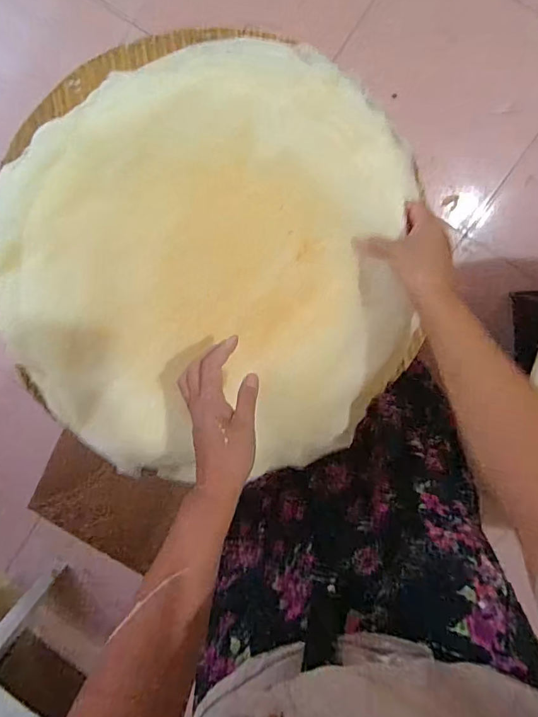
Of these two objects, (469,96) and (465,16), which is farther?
(469,96)

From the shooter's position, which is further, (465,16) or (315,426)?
(465,16)

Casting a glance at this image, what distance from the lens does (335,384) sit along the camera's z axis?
1.991 ft

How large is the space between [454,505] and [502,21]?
3.320ft

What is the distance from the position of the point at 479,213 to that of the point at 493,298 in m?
0.208

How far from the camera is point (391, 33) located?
3.358 feet

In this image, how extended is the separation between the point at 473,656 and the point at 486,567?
11.1cm

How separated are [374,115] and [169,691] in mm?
625

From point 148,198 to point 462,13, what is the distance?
0.879 m

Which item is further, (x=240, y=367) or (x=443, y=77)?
(x=443, y=77)

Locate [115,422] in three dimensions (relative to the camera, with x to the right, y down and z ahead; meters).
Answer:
(-0.216, 0.081, 0.660)

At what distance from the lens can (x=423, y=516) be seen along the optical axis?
680 mm

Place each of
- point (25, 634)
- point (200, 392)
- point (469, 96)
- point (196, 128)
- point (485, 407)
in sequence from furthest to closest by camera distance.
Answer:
point (25, 634) → point (469, 96) → point (196, 128) → point (200, 392) → point (485, 407)

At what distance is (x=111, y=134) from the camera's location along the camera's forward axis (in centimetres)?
56.9

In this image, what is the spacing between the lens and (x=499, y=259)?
1.115m

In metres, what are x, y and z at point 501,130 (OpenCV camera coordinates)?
(0.551, -0.553, 1.081)

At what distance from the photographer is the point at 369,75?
1.067m

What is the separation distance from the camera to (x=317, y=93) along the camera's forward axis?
1.792 feet

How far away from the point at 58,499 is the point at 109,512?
15.1 cm

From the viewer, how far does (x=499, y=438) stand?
42.0cm

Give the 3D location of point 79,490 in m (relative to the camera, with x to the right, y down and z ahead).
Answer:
(-0.546, 0.359, 1.387)

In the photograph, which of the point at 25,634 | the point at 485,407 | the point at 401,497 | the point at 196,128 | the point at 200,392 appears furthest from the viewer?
the point at 25,634

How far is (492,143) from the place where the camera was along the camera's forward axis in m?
1.098
